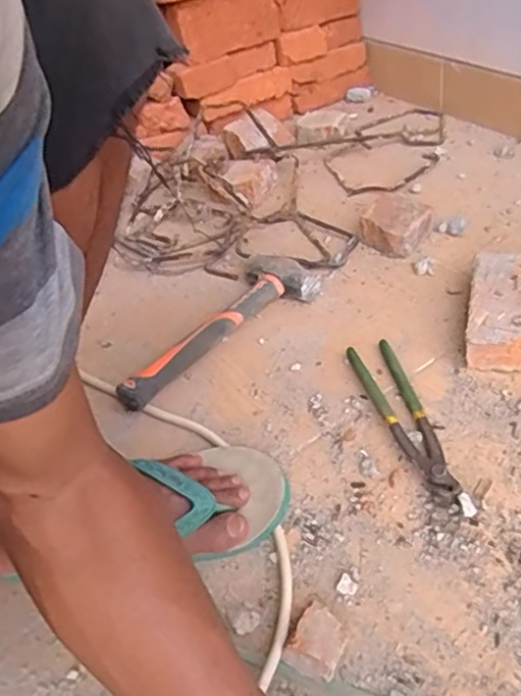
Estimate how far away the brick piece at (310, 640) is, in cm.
46.4
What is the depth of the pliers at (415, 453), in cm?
62.7
